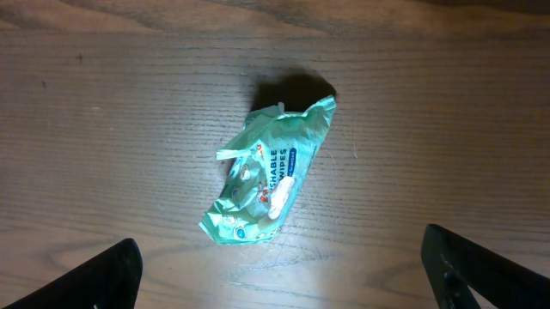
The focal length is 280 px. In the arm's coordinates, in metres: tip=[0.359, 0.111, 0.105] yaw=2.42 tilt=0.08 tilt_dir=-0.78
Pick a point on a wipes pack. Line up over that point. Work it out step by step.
Wipes pack: pixel (271, 175)
Where the gripper would land: (282, 164)
Offset right in the picture ≈ -0.006 m
Offset up in the picture ≈ -0.007 m
Picture right, in the arm's axes = (cos(yaw), sin(yaw)) = (cos(2.42), sin(2.42)) = (-0.751, 0.661)
Picture up, in the arm's axes = (-sin(yaw), cos(yaw)) = (-0.661, -0.751)
Move = offset right × picture right + offset up × picture up = -0.006 × (-0.751, 0.661) + (-0.007) × (-0.661, -0.751) = (0.009, 0.001) m
Goal = tip + move = (0.359, 0.111) + (0.009, 0.001) = (0.368, 0.112) m
Length of the move = √(0.009² + 0.001²) = 0.009 m
Lined up before the move (within 0.02 m)? 0.009 < 0.02, so yes
